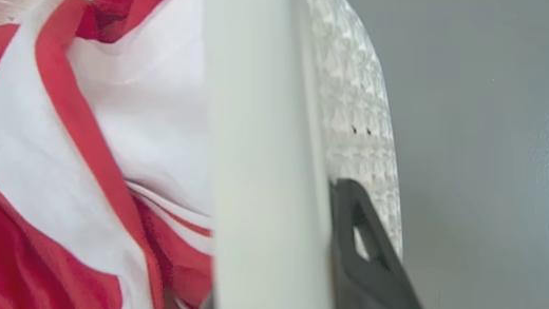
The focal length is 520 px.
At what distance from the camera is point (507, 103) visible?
21.6 cm

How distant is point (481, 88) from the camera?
22.1 cm

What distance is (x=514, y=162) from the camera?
215 mm

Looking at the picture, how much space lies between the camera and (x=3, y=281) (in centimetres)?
19.2

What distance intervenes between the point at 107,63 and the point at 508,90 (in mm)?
161

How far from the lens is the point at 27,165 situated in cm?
17.5

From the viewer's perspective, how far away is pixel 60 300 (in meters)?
0.194

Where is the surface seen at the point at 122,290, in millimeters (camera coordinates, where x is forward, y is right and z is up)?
(181, -52, -47)

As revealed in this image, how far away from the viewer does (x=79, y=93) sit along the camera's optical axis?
0.179 m

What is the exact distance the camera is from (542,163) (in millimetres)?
210

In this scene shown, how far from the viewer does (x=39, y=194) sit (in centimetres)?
17.7

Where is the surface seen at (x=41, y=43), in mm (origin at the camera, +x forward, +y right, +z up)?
(174, -77, 37)

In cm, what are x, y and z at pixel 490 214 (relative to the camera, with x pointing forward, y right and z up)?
(22.4, 9.5, -2.6)
